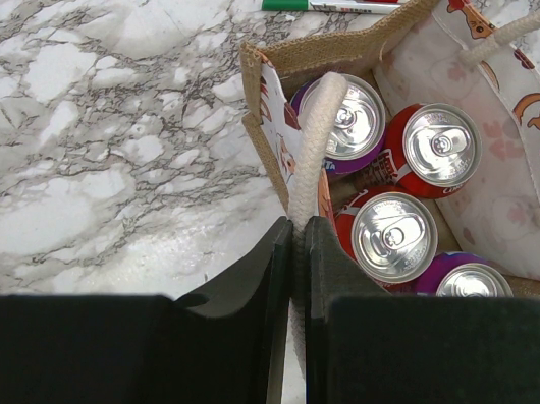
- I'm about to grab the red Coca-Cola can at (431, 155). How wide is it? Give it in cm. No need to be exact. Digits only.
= 6
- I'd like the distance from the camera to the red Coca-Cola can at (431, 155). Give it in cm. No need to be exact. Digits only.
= 25
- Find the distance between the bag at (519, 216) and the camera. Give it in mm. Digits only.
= 265
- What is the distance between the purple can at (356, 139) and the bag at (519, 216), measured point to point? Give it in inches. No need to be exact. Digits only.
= 5
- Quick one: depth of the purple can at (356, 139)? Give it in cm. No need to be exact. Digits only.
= 24
